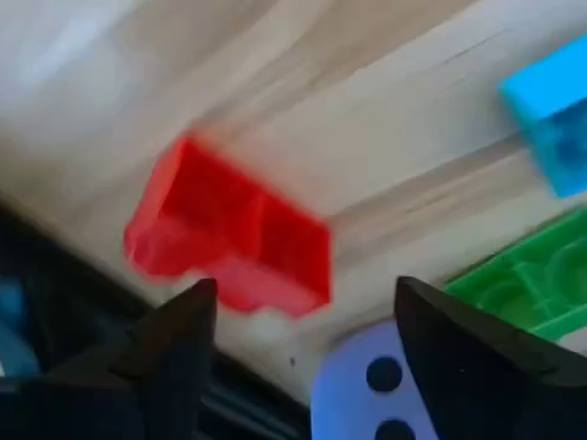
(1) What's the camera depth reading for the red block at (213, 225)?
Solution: 0.105 metres
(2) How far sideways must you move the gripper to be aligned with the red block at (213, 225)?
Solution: left 0.026 metres
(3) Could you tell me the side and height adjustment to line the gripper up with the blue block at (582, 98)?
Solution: right 0.058 metres, up 0.052 metres
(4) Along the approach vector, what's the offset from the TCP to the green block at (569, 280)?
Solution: 0.022 metres
